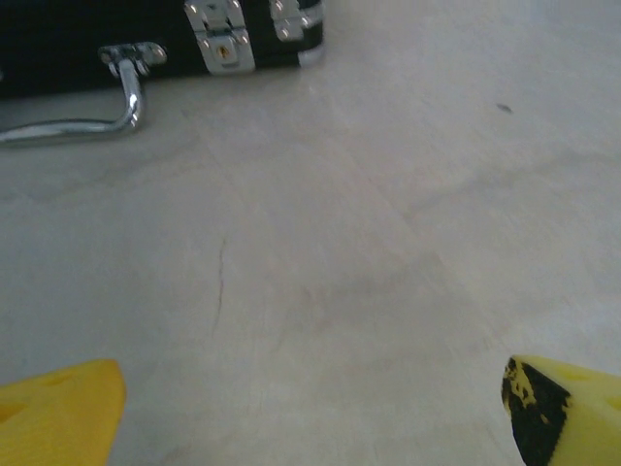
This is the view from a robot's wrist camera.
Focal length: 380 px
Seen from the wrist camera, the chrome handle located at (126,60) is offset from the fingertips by 10 cm left.
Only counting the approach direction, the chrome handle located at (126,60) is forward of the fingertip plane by 15 cm.
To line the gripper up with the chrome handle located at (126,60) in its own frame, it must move 7 cm up.
